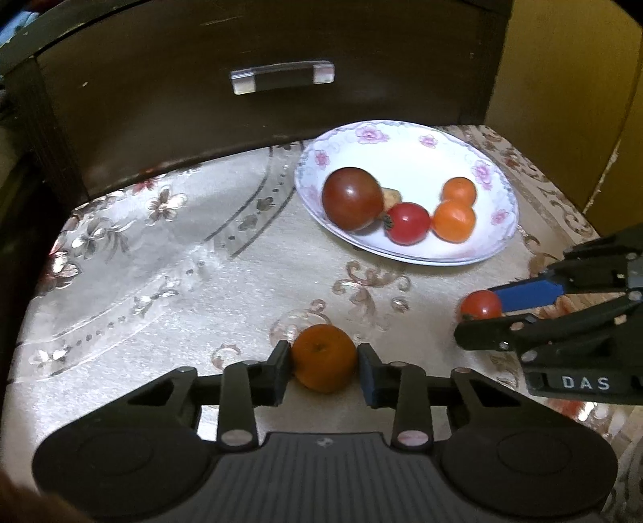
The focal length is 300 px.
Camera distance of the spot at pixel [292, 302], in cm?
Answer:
I'd say 18.9 cm.
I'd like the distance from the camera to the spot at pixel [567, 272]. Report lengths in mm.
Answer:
Around 130 mm.
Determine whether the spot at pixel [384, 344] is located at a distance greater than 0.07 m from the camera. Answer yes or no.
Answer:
Yes
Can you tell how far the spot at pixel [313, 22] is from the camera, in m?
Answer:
It's about 0.189 m away.
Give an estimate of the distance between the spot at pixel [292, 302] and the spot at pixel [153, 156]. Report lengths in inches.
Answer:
Straight line: 8.1 in.
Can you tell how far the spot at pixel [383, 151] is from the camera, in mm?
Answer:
The depth is 266 mm.
